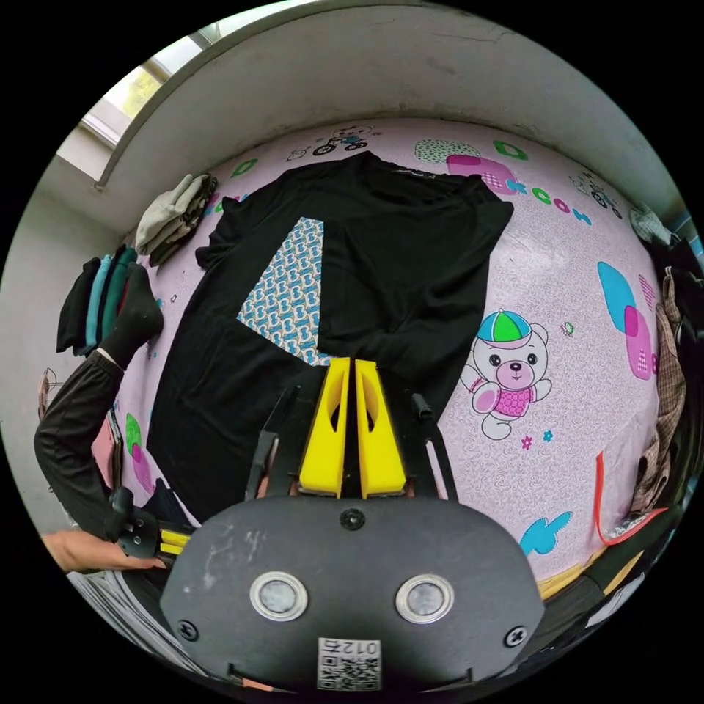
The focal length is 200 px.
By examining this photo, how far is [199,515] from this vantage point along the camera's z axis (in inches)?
8.78

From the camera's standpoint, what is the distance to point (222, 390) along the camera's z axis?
24.0 centimetres

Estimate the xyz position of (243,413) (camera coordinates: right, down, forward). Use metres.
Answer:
(-0.132, 0.069, 0.226)

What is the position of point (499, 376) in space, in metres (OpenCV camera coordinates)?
(0.146, 0.018, 0.170)

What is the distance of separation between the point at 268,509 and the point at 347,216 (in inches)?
11.66

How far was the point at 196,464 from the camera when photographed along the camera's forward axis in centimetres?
23.6

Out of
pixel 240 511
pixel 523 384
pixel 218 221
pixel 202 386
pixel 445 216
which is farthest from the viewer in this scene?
pixel 218 221

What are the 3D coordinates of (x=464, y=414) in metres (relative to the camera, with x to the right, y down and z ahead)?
(0.108, 0.054, 0.174)

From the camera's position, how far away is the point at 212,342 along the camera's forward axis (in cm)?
25.8

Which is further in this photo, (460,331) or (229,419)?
(229,419)

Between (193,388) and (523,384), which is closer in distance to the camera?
(523,384)

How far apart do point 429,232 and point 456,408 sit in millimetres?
198

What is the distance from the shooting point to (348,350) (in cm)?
19.8

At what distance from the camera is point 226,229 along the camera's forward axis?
29.5cm

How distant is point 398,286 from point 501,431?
0.180m

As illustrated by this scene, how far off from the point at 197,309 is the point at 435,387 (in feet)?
1.191

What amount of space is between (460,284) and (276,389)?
0.744 ft

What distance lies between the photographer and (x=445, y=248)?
0.641ft

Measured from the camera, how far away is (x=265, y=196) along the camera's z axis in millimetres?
284

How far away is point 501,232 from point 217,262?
40.9cm

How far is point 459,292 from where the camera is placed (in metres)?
0.183

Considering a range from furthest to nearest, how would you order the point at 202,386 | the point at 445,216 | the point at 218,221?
the point at 218,221
the point at 202,386
the point at 445,216
